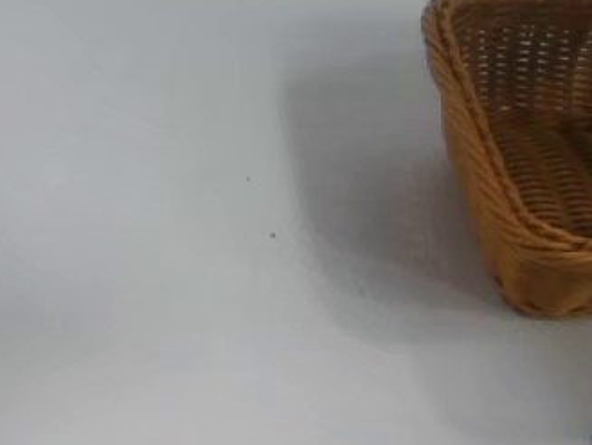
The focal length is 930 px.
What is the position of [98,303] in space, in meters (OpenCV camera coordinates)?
(-0.096, 0.039, 0.447)

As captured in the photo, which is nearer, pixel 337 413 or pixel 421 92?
pixel 337 413

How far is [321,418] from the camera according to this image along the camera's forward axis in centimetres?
41.1

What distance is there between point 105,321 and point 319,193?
0.468 feet

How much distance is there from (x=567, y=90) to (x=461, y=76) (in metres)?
0.118

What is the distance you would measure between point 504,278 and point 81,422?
0.650ft

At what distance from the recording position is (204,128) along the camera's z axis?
54.4cm

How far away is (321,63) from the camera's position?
595 mm

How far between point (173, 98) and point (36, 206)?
11.6 centimetres

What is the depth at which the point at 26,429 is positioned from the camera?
15.50 inches

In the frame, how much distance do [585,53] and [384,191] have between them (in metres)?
0.141

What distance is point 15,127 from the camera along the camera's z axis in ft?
1.741

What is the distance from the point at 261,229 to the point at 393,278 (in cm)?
7.4

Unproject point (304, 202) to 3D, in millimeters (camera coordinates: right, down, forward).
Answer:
(5, -11, 509)

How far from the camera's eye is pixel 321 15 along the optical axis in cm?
63.3

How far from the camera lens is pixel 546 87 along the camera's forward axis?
544mm

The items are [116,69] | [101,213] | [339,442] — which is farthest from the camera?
[116,69]

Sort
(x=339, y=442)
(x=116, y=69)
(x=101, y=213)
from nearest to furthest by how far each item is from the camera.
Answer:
(x=339, y=442) → (x=101, y=213) → (x=116, y=69)

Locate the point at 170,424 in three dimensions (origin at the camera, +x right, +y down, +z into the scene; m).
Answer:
(-0.055, 0.088, 0.402)

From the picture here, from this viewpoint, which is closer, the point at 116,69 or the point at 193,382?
the point at 193,382

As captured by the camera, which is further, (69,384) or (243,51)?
(243,51)

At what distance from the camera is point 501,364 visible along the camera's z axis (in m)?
0.441

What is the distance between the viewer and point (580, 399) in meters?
0.430
